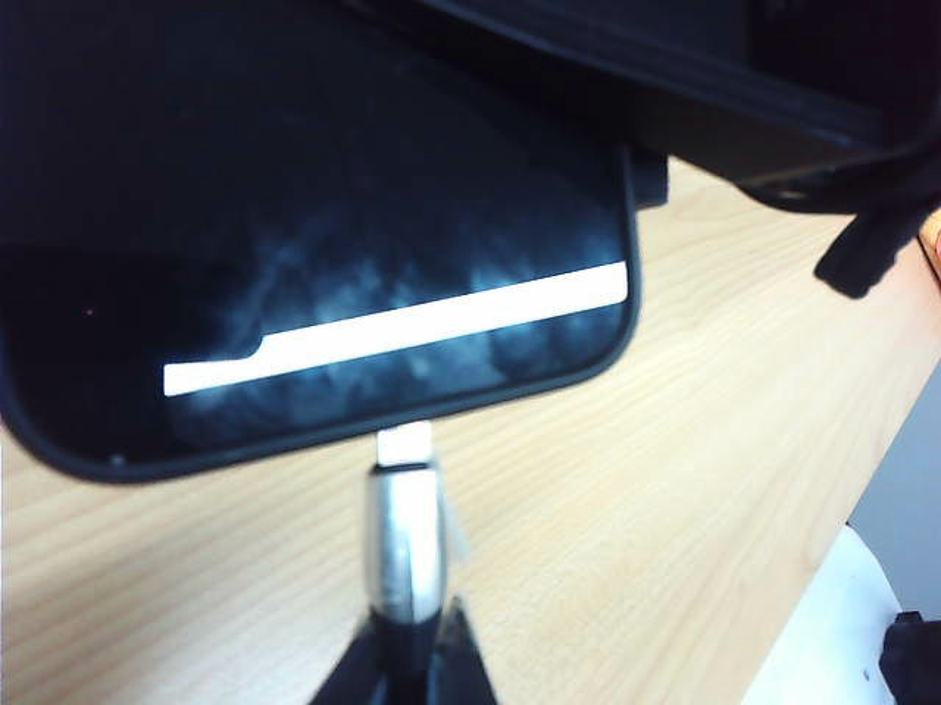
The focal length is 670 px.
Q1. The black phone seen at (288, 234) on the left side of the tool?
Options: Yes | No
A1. Yes

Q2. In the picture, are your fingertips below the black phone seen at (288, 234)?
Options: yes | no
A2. yes

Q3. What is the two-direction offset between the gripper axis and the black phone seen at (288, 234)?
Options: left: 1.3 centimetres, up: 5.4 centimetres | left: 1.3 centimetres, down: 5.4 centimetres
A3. left: 1.3 centimetres, up: 5.4 centimetres

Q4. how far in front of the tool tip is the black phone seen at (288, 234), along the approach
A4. 1.0 centimetres

